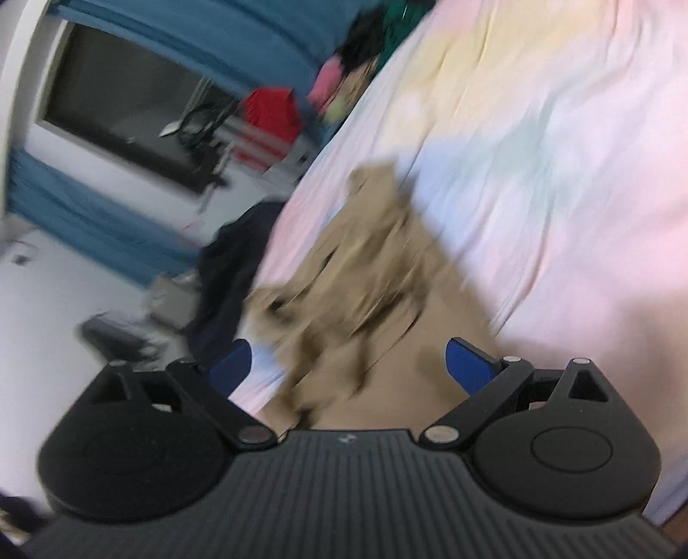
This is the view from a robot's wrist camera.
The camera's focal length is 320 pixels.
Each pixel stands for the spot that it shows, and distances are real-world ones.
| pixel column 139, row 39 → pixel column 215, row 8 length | 42 cm |
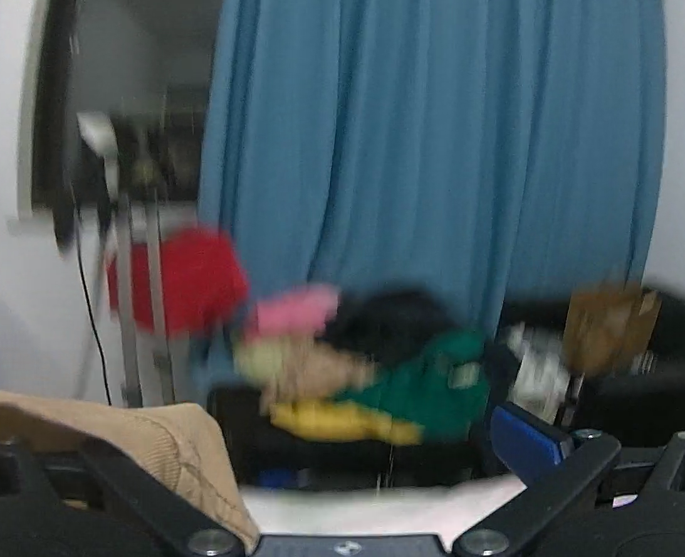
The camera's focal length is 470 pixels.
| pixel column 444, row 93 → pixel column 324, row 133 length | 39 cm |
